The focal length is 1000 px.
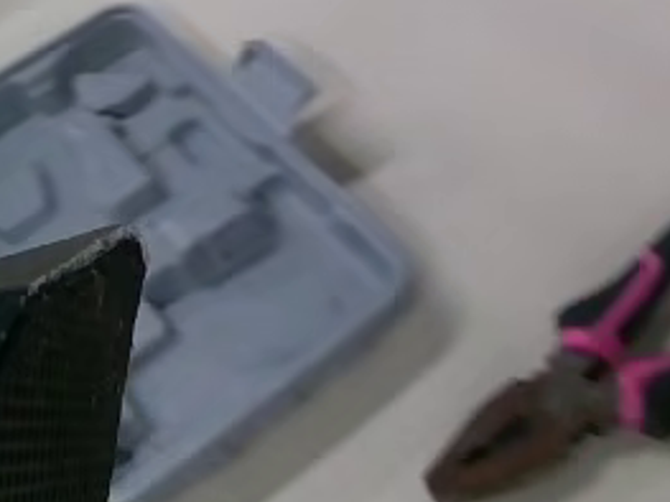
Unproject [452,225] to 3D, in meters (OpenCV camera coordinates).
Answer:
(0.040, -0.009, 0.334)

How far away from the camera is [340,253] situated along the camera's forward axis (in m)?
0.337

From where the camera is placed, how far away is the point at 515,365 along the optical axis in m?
0.298

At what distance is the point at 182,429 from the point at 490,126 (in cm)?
14.9

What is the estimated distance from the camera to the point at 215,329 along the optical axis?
33.3 cm

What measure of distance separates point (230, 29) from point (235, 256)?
0.123 metres

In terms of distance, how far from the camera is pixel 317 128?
376mm

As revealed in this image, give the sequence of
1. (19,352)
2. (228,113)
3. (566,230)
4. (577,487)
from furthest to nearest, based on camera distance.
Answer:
(228,113) > (566,230) > (577,487) > (19,352)

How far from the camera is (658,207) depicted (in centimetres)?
31.8

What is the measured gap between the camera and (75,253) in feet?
0.299

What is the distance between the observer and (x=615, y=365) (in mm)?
282

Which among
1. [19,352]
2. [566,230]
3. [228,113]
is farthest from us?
[228,113]

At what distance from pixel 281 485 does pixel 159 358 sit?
0.064 metres

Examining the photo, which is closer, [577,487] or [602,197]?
[577,487]

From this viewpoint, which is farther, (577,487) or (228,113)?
(228,113)

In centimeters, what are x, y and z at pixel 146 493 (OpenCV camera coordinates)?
(-5.3, 6.8, 29.0)

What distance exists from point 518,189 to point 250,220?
0.092m

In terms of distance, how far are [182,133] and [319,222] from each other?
74 millimetres

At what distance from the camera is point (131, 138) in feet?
1.277

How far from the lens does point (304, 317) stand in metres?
0.327

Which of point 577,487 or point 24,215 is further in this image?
point 24,215

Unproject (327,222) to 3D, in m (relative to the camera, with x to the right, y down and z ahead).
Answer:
(-0.002, -0.010, 0.345)
